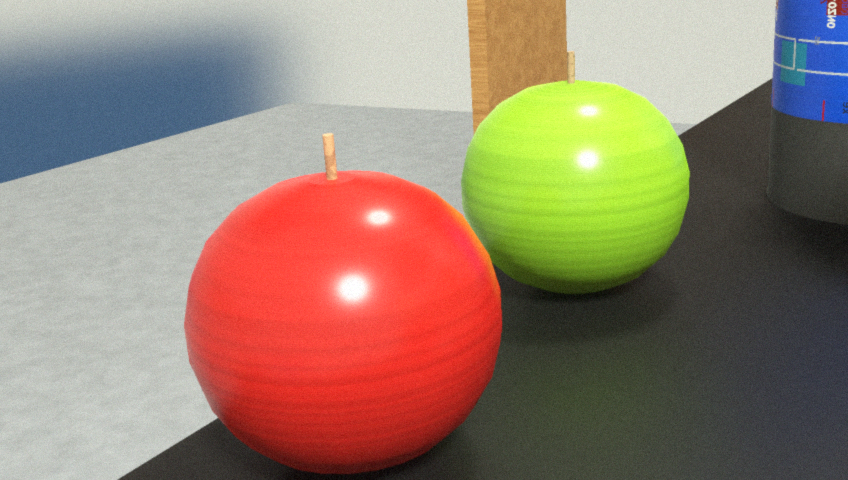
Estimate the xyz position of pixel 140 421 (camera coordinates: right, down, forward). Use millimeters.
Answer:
(-637, 408, 2199)

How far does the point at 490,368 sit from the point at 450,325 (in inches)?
0.93

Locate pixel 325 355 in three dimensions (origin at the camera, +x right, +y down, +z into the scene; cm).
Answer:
(-2.0, 2.3, 19.7)

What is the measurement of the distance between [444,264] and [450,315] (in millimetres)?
11

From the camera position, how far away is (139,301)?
293.5 cm

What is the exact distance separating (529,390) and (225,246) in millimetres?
98

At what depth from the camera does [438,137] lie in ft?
16.071

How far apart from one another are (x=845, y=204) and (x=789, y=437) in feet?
0.579

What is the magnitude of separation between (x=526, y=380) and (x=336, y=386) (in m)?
0.088

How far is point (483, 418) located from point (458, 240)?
2.37 inches

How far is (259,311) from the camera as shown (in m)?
0.200

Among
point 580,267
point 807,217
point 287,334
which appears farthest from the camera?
point 807,217

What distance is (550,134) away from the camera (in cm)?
29.9

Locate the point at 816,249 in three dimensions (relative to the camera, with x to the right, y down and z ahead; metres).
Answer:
(0.144, 0.003, 0.359)

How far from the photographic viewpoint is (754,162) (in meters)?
0.484

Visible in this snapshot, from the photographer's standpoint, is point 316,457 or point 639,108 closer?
point 316,457

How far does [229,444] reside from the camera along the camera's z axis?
0.249 metres

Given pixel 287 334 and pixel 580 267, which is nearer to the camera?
pixel 287 334

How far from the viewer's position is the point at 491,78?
1.876 metres

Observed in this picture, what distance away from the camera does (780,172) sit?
0.406 meters

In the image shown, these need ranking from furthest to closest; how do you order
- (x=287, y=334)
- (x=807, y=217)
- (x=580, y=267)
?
1. (x=807, y=217)
2. (x=580, y=267)
3. (x=287, y=334)

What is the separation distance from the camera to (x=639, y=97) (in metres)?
0.317

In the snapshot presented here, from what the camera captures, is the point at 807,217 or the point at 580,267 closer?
the point at 580,267
